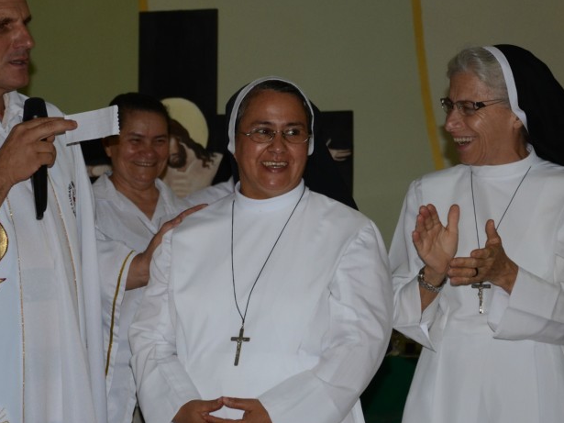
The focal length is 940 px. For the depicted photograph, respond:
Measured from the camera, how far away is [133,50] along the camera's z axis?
7177mm

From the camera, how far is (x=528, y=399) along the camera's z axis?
338cm

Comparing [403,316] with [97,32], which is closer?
[403,316]

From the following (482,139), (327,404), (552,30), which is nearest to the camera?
(327,404)

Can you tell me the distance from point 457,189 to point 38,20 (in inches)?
181

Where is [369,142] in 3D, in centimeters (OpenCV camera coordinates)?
(64, -50, 694)

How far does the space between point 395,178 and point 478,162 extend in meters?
3.24

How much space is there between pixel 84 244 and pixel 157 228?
1556mm

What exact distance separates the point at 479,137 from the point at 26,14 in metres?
1.75

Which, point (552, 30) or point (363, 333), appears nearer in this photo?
point (363, 333)

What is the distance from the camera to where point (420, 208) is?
11.0 ft

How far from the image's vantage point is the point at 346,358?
301cm

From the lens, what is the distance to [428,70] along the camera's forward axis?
6.86 m

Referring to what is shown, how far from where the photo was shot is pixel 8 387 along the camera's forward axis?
3111 mm

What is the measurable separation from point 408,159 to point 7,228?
417 cm

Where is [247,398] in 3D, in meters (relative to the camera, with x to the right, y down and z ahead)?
(-0.11, 0.59, 3.00)

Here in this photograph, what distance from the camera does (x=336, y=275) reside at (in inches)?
124

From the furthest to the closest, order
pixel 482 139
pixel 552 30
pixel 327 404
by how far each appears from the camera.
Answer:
pixel 552 30, pixel 482 139, pixel 327 404

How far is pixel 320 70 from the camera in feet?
22.9

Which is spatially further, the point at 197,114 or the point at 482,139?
the point at 197,114

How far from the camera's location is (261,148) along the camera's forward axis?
10.7ft

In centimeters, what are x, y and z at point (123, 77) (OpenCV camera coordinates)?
(-122, -103, 717)

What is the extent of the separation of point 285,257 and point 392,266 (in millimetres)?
738
